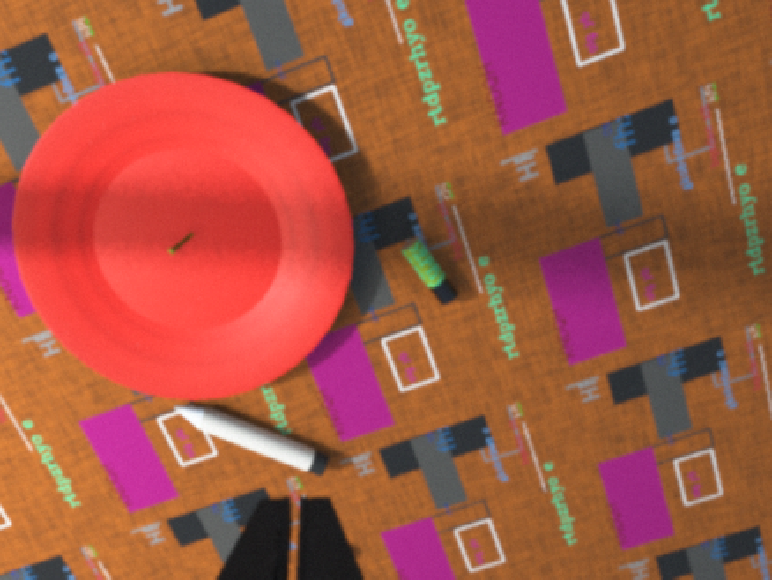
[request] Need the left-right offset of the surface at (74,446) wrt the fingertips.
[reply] left by 0.182 m
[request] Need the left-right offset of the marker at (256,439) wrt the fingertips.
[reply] left by 0.041 m
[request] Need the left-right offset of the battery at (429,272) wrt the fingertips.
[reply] right by 0.079 m
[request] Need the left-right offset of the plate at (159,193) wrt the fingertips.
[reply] left by 0.102 m
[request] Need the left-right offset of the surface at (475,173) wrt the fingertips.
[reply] right by 0.109 m
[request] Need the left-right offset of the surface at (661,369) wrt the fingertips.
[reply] right by 0.259 m
